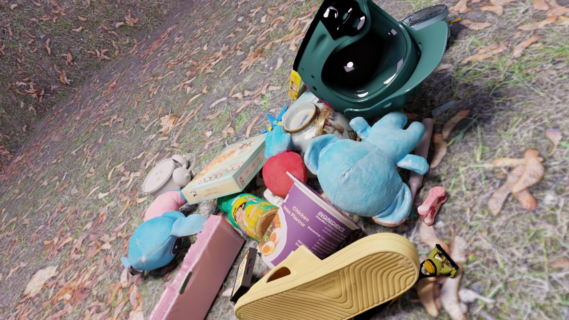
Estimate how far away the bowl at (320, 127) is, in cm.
77.1
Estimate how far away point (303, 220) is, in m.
0.549
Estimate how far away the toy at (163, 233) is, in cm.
85.7
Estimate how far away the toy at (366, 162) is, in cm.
61.2
